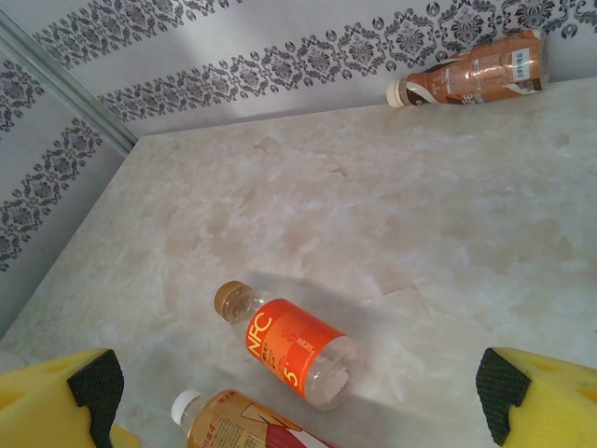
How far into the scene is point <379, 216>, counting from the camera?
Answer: 15.3 in.
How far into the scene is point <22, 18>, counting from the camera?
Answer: 23.5 in.
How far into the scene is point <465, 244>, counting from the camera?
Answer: 12.9 in.
